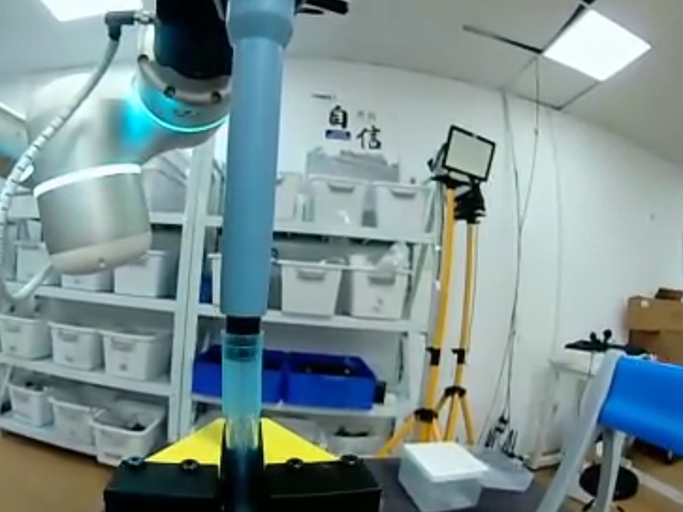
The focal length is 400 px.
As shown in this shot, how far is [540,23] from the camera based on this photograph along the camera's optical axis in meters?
1.839

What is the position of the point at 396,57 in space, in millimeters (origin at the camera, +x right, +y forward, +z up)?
(432, 2450, 1328)

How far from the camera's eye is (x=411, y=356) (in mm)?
2337

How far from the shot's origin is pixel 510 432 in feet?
7.948

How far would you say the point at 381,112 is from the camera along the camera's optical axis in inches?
99.39

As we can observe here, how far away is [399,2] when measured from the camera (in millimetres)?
1887

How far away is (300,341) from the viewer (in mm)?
2322

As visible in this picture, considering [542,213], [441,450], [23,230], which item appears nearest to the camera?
[441,450]

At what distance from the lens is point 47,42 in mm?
1894

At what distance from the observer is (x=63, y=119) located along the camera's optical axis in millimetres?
223

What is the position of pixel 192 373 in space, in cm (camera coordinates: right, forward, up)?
(-66.7, 167.1, -54.3)

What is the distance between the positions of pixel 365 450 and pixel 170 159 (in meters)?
1.860

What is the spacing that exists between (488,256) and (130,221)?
2.522 m

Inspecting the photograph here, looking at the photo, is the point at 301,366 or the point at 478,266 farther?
the point at 478,266

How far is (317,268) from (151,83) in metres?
1.498

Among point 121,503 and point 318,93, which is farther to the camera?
point 318,93

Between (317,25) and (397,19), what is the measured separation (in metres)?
0.493

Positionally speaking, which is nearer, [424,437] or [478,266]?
[424,437]

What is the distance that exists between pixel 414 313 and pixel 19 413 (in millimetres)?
2405

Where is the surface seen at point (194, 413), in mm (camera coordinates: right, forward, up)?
(-706, 1772, -790)

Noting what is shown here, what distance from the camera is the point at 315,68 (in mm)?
2493

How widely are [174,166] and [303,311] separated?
40.44 inches

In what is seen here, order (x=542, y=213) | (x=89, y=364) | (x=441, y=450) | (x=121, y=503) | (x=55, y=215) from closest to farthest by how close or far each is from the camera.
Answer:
(x=121, y=503), (x=55, y=215), (x=441, y=450), (x=89, y=364), (x=542, y=213)
